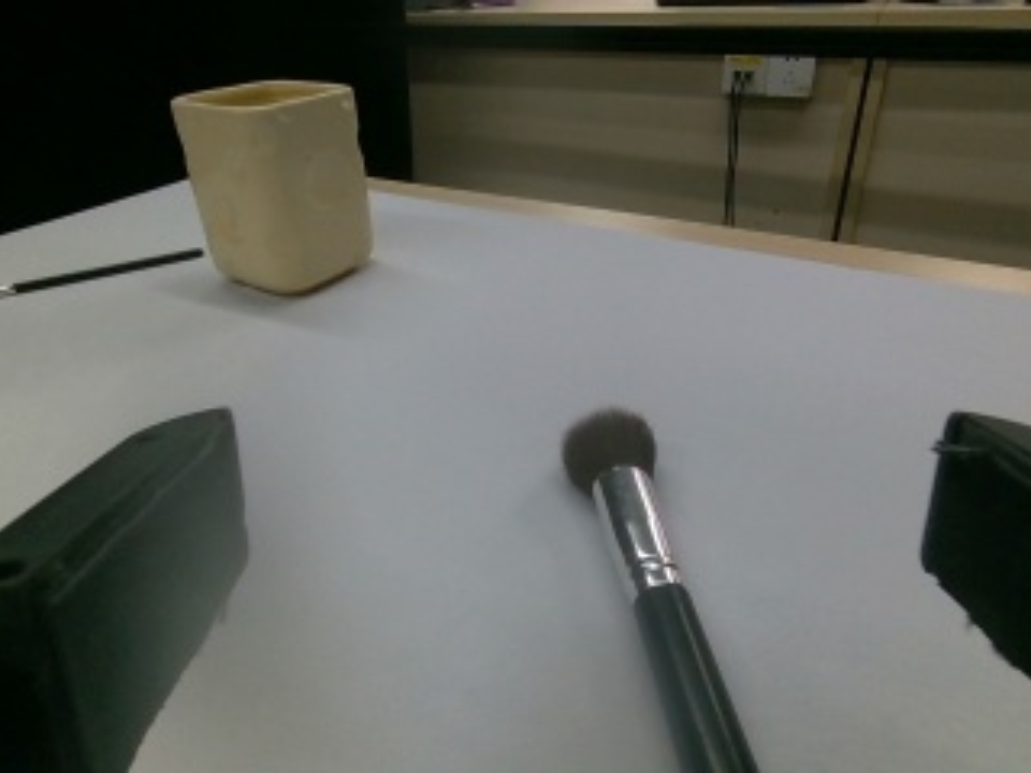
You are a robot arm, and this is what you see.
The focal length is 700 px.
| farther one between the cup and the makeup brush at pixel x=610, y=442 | the cup |
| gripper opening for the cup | 96 millimetres |
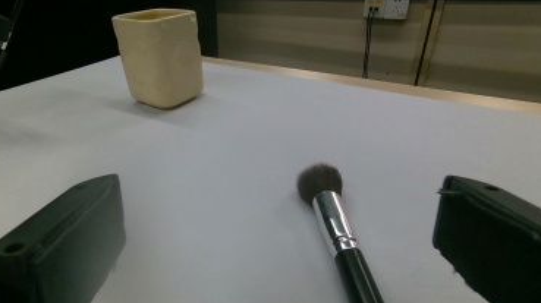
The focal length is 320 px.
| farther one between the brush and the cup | the cup |
